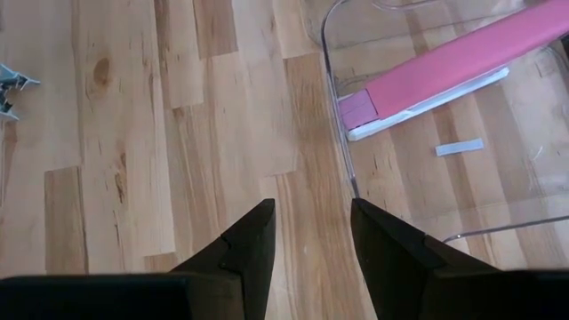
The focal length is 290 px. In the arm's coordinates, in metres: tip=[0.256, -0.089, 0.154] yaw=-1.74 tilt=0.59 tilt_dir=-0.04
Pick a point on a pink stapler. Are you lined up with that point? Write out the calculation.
Pink stapler: at (465, 65)
Going straight down, the gripper lands at: (316, 220)
Offset right in the picture ≈ 0.111 m
Offset up in the picture ≈ 0.111 m
Picture right, in the arm's axes = (cos(yaw), sin(yaw)) = (cos(-1.74), sin(-1.74)) = (-0.168, -0.986)
Picture up, in the arm's axes = (-sin(yaw), cos(yaw)) = (0.986, -0.168)
Move = offset right × picture right + offset up × picture up = 0.111 × (-0.168, -0.986) + 0.111 × (0.986, -0.168) = (0.091, -0.128) m
Goal = tip + move = (0.256, -0.089) + (0.091, -0.128) = (0.347, -0.217) m
Distance to move = √(0.091² + (-0.128)²) = 0.157 m
Lined up (within 0.02 m)? 0.157 ≥ 0.02, so no
